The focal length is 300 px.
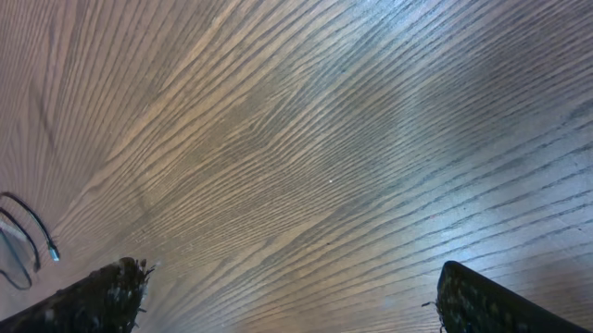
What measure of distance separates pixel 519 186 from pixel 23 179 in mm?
603

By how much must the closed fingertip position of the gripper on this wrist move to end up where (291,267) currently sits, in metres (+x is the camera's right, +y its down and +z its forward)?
(-0.002, 0.062, 0.188)

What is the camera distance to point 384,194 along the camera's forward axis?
21.2 centimetres

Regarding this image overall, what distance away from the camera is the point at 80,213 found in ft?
1.369

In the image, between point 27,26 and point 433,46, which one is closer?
point 433,46

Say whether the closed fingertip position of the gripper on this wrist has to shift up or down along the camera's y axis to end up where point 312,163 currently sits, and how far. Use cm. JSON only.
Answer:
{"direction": "up", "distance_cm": 3.6}

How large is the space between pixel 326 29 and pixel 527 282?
0.208 meters

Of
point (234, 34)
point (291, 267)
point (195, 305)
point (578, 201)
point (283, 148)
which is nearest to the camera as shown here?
point (578, 201)

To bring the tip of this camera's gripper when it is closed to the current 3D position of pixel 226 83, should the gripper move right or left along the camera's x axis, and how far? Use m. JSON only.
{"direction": "left", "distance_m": 0.051}

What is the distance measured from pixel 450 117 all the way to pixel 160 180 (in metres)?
0.271

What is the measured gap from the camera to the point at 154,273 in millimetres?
400

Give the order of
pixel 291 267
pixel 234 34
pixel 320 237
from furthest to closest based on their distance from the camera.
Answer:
pixel 291 267 > pixel 320 237 > pixel 234 34

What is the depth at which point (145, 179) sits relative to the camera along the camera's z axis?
0.321 meters

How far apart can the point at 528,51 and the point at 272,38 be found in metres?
0.142

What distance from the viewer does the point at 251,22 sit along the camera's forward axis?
20.0 cm

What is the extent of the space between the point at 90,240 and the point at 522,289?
0.512m

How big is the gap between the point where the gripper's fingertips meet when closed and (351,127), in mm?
128

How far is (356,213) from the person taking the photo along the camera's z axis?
0.228m

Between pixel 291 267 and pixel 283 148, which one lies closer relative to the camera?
pixel 283 148

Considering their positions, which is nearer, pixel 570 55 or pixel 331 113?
pixel 570 55

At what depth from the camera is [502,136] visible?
0.167 m

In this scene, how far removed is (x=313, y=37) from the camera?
18.7cm

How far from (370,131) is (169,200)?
22.7cm

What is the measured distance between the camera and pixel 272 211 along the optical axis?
26.3 centimetres

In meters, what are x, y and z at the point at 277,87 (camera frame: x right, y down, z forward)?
(-0.011, -0.055, 0.212)

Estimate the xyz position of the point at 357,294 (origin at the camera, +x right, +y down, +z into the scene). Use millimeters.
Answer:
(55, 113, 262)

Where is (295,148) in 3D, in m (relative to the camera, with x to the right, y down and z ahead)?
(0.001, -0.013, 0.227)
